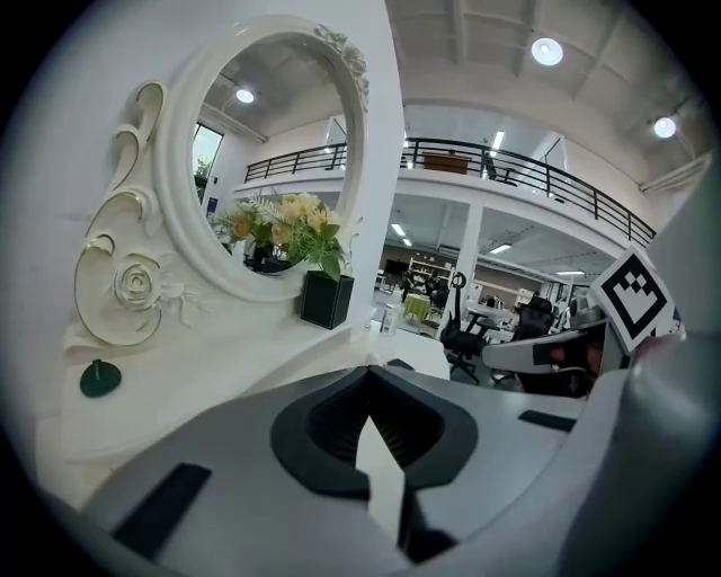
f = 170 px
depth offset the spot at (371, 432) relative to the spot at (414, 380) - 14 cm
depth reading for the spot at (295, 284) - 37 cm
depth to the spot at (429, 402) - 6 cm
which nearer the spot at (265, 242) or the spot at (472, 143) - the spot at (265, 242)
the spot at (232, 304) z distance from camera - 25 cm
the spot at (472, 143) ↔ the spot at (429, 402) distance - 412 cm
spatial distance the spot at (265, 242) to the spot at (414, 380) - 43 cm
